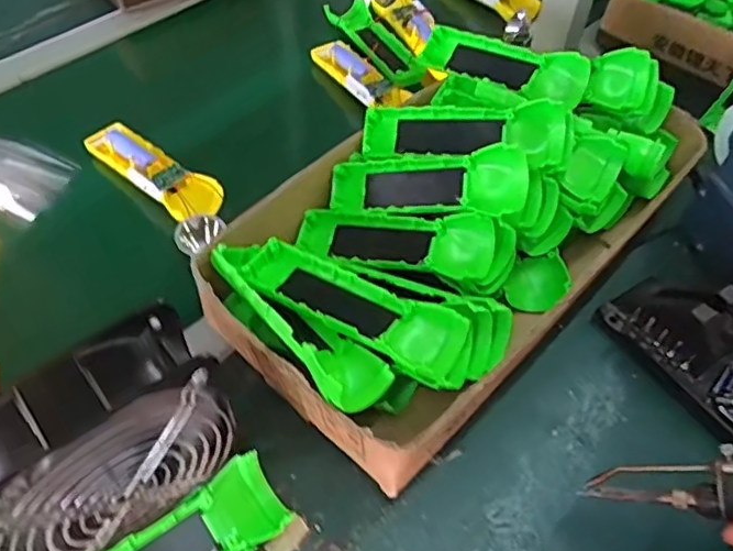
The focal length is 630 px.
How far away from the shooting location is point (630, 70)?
21.09 inches

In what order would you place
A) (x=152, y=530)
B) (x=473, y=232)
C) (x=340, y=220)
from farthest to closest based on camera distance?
(x=340, y=220), (x=473, y=232), (x=152, y=530)

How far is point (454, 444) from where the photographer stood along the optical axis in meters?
0.47

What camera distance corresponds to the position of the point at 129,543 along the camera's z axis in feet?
1.23

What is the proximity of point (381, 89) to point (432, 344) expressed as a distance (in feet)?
1.19

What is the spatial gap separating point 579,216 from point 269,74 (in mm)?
653

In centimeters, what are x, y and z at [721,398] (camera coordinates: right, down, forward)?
(27.2, 9.4, 48.9)

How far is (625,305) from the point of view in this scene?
1.713 feet

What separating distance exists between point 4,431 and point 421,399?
25.2 cm

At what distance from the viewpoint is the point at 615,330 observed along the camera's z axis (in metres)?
0.53

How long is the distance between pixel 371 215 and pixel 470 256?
0.304 ft

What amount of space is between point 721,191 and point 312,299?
0.36 meters

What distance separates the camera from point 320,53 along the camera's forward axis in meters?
0.74

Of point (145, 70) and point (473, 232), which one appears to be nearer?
point (473, 232)

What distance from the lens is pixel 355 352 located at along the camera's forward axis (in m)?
0.42

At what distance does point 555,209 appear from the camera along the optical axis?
0.51m

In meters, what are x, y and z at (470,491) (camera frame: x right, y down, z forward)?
(0.074, 0.152, 0.448)

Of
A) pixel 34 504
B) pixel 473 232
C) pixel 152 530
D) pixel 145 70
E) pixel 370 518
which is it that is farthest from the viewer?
pixel 145 70

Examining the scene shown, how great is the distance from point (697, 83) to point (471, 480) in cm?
53.1

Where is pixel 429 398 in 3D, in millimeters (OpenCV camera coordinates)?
(43, 85, 440)

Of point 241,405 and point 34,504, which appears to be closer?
point 34,504

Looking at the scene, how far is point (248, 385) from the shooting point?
483 mm

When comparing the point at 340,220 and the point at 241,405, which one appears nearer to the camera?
the point at 241,405
